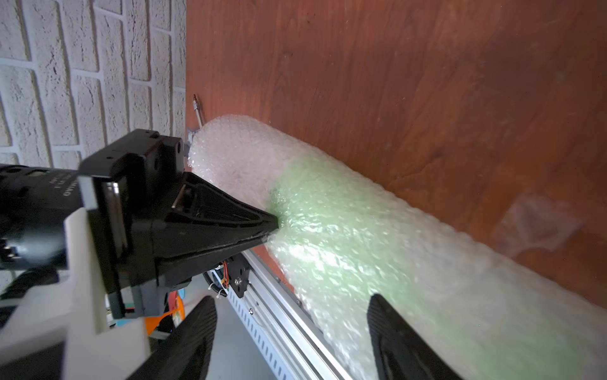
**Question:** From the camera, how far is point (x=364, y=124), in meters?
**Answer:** 0.180 m.

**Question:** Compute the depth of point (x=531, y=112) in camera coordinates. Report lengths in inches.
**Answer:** 4.5 in.

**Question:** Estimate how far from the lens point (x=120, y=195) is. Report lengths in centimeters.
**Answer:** 10.5 cm.

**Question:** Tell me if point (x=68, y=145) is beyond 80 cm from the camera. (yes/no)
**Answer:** No.

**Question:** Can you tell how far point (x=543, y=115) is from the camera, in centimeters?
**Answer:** 11.0 cm.

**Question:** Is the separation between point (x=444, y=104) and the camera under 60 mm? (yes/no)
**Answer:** No.

